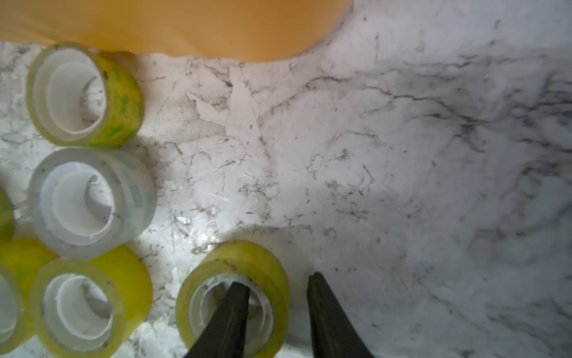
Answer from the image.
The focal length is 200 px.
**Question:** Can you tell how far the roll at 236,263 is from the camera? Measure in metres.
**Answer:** 0.084

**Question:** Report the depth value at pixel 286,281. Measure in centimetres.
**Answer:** 9.6

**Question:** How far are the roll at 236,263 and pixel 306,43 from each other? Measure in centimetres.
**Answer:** 9.2

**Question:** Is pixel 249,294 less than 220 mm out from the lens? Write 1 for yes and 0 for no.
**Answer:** 1

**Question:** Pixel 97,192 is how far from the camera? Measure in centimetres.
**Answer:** 10.6

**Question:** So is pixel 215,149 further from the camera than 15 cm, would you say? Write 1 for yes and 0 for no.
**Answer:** 0

